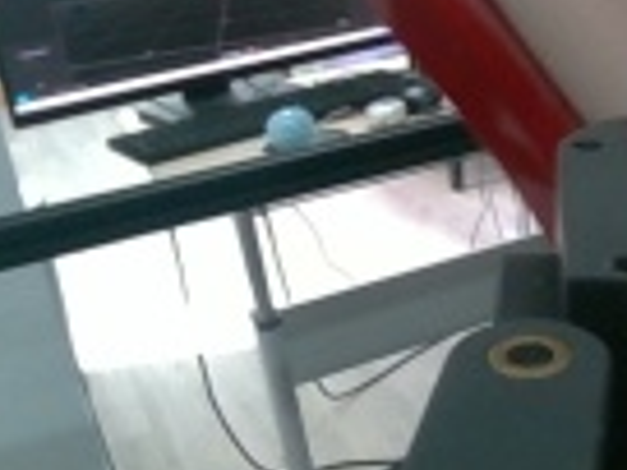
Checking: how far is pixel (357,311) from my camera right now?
175.5 cm
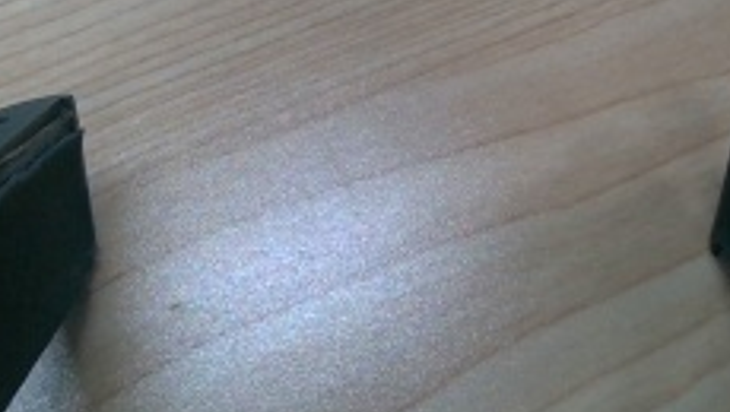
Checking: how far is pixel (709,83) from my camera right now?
11.0 cm
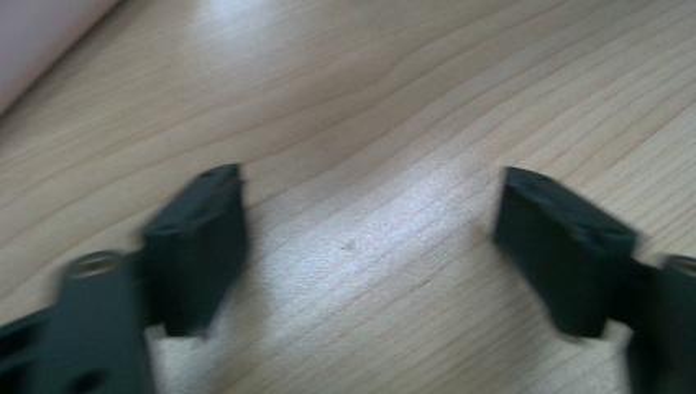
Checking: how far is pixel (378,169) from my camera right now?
11.5 cm
